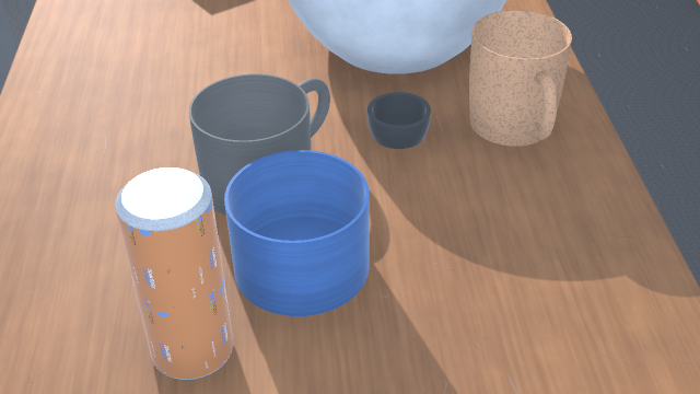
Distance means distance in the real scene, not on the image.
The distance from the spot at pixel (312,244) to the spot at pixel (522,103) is 10 in.
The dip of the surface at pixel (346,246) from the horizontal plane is 90°.
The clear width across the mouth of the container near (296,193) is 4 in.
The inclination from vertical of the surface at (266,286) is 0°.
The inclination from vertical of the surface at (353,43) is 25°.
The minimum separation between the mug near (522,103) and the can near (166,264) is 11 in.
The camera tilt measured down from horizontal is 40°.
